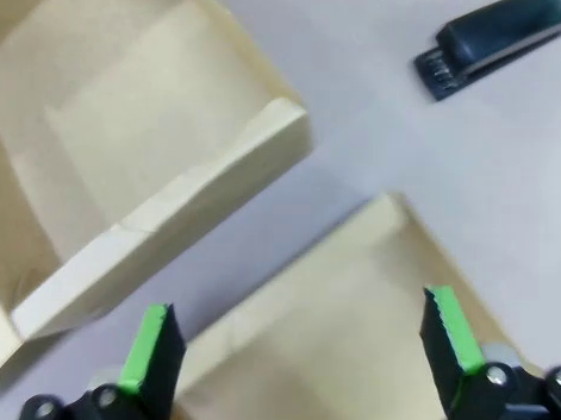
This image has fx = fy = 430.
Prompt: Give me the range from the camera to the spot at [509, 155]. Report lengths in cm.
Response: approximately 27cm

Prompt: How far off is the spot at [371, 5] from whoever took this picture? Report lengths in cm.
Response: approximately 28cm

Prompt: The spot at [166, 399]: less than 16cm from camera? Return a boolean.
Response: true

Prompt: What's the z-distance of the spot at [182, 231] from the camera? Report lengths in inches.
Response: approximately 9in

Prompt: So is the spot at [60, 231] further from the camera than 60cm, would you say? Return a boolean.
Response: false

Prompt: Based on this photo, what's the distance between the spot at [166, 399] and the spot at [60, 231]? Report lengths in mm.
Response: approximately 218mm

